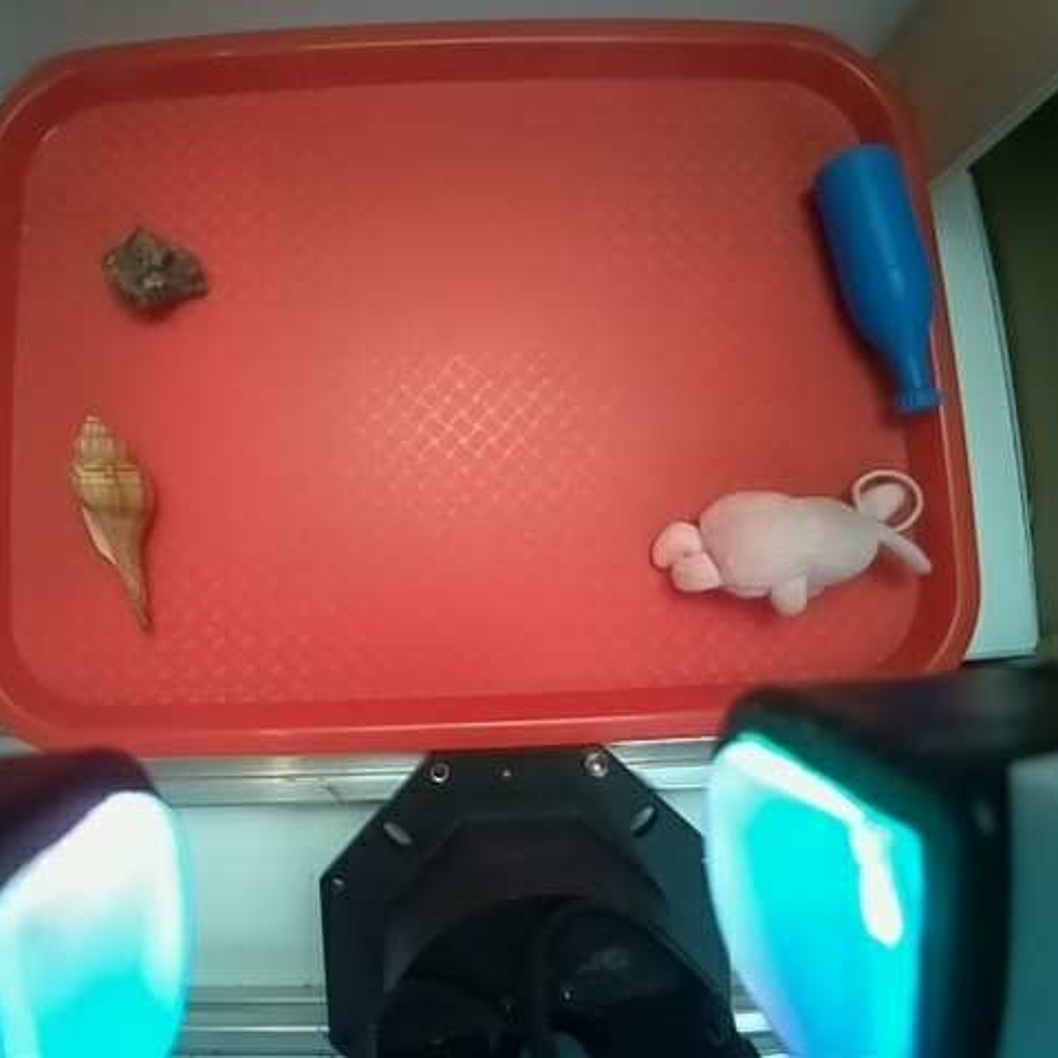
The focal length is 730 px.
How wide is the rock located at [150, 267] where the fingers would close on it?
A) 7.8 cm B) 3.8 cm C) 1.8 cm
B
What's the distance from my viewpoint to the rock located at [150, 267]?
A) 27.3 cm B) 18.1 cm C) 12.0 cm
A
